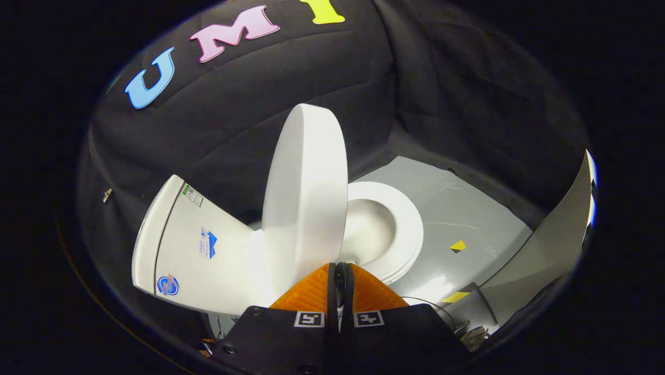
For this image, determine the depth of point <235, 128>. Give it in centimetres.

Roughly 67.3 cm.

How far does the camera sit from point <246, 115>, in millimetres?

Roughly 659 mm.

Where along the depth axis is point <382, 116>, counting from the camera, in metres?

Roughly 0.954 m.

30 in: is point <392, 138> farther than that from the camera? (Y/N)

Y.

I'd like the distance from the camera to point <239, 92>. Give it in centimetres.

Roughly 57.0 cm.

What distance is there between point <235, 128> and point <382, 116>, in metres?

Roughly 0.796 m.

